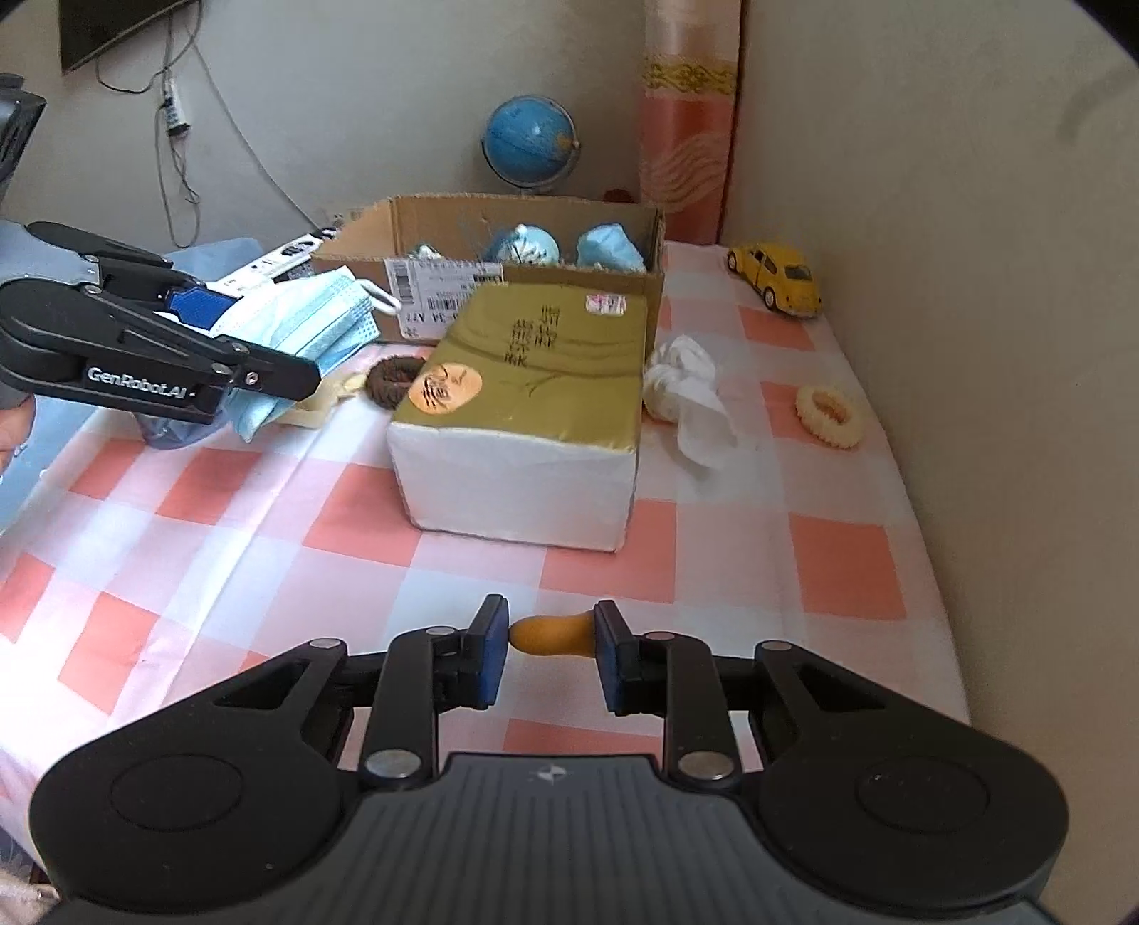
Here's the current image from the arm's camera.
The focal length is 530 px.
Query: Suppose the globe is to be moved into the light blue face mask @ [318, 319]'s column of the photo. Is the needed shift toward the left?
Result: yes
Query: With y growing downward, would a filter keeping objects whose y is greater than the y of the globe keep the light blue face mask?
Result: yes
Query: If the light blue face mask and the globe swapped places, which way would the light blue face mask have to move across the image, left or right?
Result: right
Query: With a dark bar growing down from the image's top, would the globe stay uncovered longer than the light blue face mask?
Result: no
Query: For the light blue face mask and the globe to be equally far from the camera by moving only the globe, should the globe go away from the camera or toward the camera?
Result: toward the camera
